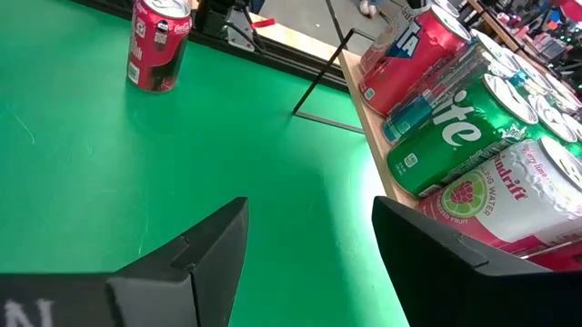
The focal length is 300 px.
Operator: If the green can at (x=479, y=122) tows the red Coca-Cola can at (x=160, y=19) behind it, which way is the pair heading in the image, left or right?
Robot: Right
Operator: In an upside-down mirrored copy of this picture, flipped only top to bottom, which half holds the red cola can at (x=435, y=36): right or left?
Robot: Right
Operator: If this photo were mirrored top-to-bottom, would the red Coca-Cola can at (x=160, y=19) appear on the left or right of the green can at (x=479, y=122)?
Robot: Left
